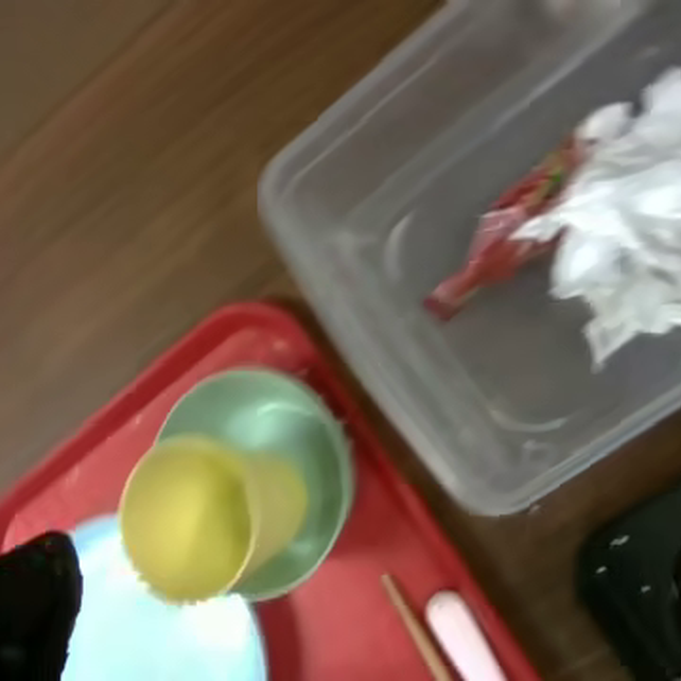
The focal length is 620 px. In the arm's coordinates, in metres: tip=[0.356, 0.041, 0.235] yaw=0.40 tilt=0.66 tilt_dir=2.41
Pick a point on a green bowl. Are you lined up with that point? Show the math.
Green bowl: at (250, 407)
Spot straight below the gripper: (494, 489)
Error right in the picture ≈ -0.149 m
Error up in the picture ≈ 0.036 m
Picture right, in the arm's axes = (cos(yaw), sin(yaw)) = (cos(0.40), sin(0.40)) = (0.921, 0.389)
Picture up, in the arm's axes = (-sin(yaw), cos(yaw)) = (-0.389, 0.921)
Move = error right × picture right + error up × picture up = -0.149 × (0.921, 0.389) + 0.036 × (-0.389, 0.921) = (-0.151, -0.025) m
Goal = tip + move = (0.356, 0.041) + (-0.151, -0.025) = (0.205, 0.016) m
Length of the move = √((-0.151)² + (-0.025)²) = 0.153 m
Lined up (within 0.02 m)? 0.153 ≥ 0.02, so no
